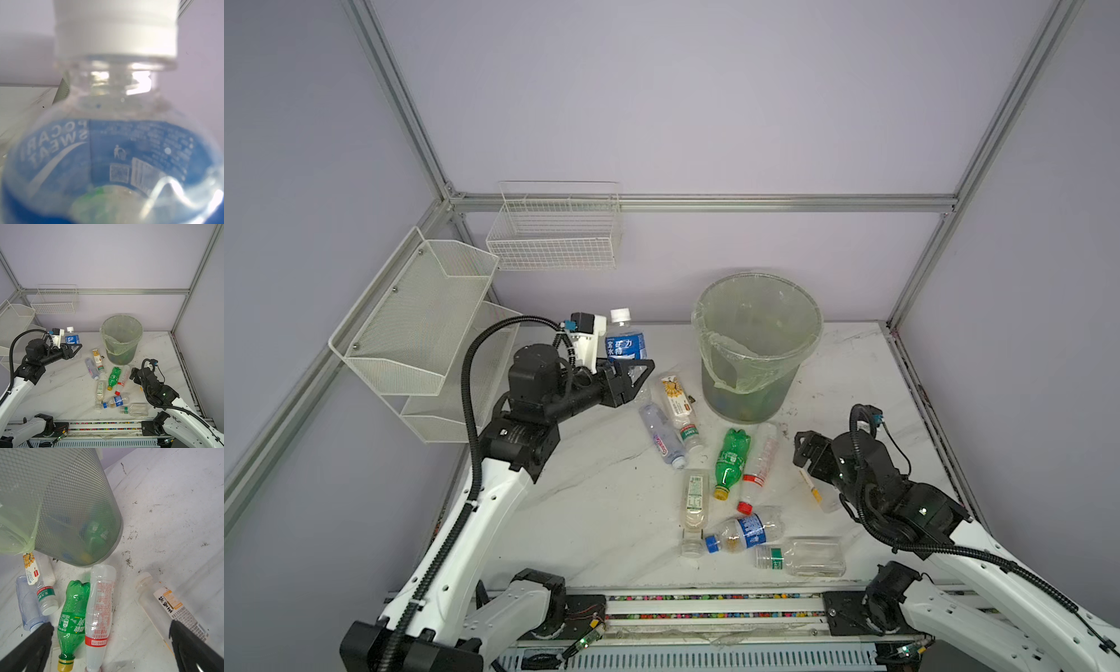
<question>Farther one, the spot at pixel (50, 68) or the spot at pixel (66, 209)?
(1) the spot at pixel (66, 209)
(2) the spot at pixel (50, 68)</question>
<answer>(2)</answer>
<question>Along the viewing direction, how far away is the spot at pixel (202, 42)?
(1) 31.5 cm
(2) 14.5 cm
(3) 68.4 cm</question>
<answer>(3)</answer>
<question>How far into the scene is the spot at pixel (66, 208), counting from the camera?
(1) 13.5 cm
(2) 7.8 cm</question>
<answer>(2)</answer>
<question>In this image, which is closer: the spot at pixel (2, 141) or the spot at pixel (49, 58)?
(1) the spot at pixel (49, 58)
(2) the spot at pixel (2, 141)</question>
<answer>(2)</answer>
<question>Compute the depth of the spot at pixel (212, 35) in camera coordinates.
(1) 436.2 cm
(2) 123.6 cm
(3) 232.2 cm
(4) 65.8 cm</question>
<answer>(4)</answer>
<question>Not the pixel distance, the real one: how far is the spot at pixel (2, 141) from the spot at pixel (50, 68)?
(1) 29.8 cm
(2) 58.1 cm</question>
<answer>(1)</answer>
